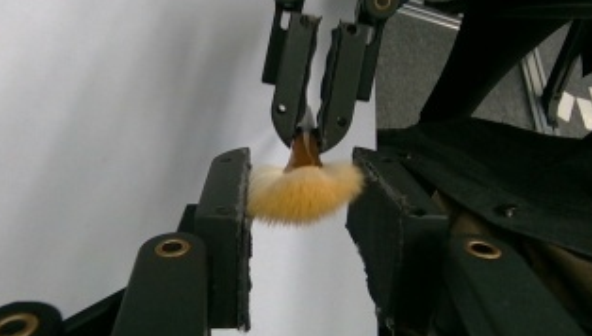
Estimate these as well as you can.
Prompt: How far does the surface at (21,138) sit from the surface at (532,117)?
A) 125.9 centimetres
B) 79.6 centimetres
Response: A

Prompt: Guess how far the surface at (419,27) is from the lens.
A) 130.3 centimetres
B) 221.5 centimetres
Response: A

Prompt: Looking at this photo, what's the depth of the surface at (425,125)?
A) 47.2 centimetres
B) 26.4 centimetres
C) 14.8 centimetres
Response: A

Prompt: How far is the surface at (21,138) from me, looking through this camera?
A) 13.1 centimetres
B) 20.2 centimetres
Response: B

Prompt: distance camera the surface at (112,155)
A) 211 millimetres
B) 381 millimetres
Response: A

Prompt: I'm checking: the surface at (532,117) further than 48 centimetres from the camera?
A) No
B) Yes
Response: B

